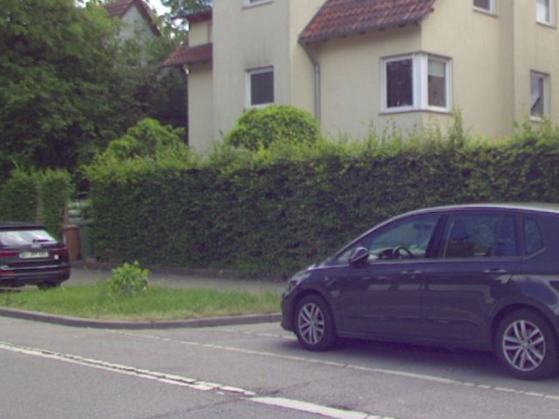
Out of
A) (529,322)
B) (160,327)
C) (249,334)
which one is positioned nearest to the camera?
(529,322)

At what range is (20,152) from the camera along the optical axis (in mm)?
27968

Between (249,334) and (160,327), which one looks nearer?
(249,334)

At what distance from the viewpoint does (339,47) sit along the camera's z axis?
22498 mm

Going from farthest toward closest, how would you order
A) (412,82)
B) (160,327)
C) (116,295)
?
1. (412,82)
2. (116,295)
3. (160,327)

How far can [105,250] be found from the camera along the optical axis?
2182cm

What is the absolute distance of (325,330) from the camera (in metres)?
9.12

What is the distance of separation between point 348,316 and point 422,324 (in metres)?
0.99

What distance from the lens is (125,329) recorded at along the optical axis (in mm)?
11822

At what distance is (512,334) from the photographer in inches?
295

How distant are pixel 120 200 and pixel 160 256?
1943mm

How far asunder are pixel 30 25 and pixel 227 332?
1948 centimetres

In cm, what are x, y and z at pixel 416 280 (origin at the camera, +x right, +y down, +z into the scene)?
(134, 68, 821)

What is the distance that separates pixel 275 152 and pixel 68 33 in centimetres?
1151

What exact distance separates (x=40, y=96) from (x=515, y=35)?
13.9 m

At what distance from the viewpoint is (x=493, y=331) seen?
7.63 meters

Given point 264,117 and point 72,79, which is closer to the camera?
point 264,117

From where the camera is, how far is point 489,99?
22.7 meters

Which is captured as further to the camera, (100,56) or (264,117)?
(100,56)

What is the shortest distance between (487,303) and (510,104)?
16235mm

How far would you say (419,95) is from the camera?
80.5ft

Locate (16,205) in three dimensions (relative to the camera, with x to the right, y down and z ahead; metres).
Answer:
(-7.28, -0.11, 24.73)

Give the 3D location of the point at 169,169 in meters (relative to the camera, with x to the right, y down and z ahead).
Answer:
(-2.44, -0.89, 19.56)
